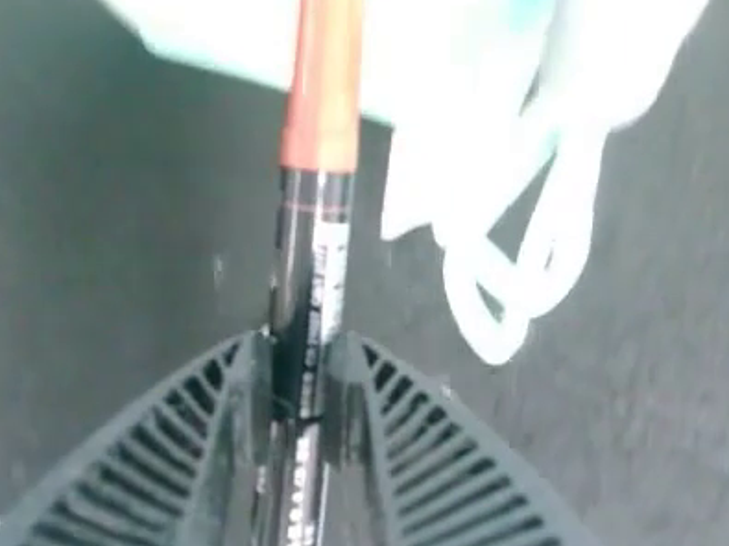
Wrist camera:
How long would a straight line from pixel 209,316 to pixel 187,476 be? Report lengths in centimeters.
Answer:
16.4 cm
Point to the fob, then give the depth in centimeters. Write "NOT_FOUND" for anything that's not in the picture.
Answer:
NOT_FOUND
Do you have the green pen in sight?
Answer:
no
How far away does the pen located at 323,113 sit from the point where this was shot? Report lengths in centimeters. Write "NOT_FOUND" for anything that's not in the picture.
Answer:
13.9 cm
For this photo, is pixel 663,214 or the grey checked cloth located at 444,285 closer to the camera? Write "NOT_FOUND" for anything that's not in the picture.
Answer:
NOT_FOUND
